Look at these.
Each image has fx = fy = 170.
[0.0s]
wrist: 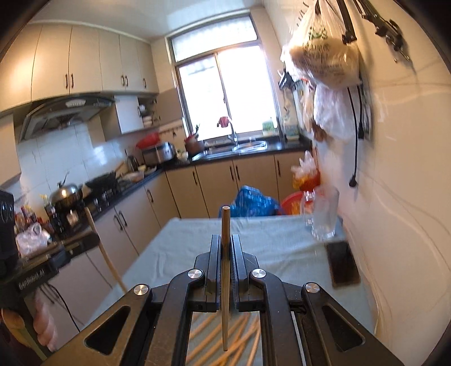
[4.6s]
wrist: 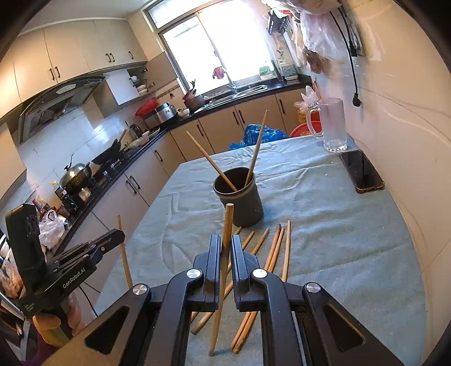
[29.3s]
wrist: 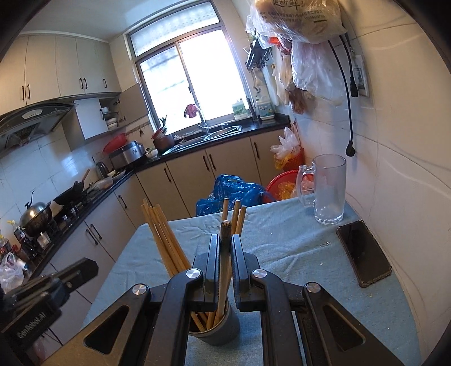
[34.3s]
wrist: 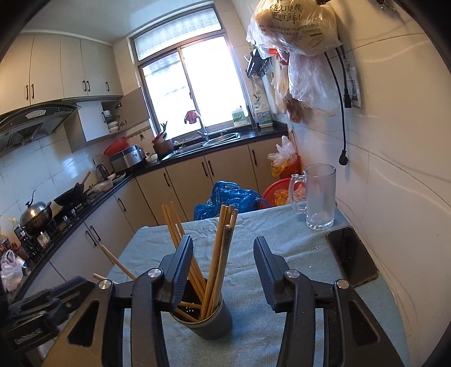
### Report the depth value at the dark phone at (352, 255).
About 27.1 cm.

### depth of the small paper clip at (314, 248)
About 33.9 cm.

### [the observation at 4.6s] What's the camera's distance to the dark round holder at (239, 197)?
About 30.1 cm.

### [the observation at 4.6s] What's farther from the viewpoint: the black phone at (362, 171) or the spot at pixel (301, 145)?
The spot at pixel (301, 145).

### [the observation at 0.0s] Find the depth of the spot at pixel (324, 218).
About 44.0 cm.

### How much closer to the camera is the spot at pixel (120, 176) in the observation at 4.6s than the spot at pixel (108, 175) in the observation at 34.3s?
50.6 cm.

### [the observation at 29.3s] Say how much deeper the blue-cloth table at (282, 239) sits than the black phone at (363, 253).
About 12.9 cm.

